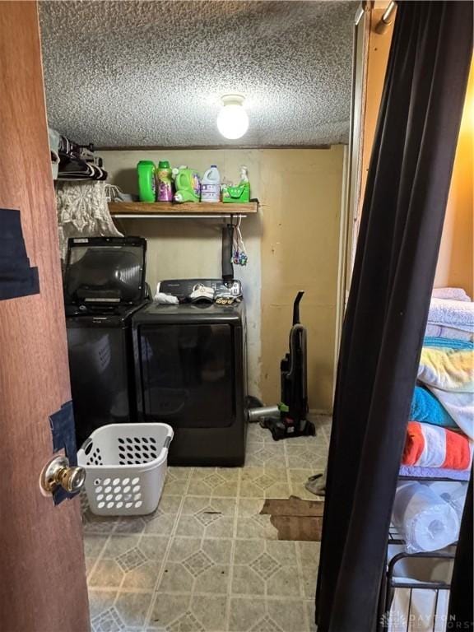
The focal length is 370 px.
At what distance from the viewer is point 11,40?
644mm

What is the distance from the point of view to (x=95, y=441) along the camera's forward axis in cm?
214

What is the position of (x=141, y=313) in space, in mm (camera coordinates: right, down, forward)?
(-603, -18, 2324)

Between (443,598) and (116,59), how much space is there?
2127 mm

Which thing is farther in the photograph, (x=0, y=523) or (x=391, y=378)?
(x=391, y=378)

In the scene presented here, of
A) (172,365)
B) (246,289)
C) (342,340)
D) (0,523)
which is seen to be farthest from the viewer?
(246,289)

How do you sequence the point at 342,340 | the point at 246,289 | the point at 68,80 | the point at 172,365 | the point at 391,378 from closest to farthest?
the point at 391,378, the point at 342,340, the point at 68,80, the point at 172,365, the point at 246,289

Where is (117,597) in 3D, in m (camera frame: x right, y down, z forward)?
(-0.49, 1.16, 1.52)

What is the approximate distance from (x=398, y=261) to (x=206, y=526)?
170 centimetres

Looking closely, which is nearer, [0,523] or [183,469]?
[0,523]

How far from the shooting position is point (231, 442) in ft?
7.79

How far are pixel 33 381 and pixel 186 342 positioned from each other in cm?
158

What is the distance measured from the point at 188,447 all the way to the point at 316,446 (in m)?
0.93

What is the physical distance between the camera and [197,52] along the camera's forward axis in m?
1.38

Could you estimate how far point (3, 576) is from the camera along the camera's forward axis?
66 cm

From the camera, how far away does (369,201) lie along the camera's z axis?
40.8 inches

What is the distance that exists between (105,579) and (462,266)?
1873 millimetres

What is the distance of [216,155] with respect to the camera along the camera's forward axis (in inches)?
110

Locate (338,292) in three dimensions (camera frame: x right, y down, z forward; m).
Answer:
(0.78, -0.18, 2.85)

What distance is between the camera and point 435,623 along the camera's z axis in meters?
1.07

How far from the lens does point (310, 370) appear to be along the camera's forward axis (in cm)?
307

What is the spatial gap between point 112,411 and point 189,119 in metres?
1.81

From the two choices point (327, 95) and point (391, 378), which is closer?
point (391, 378)
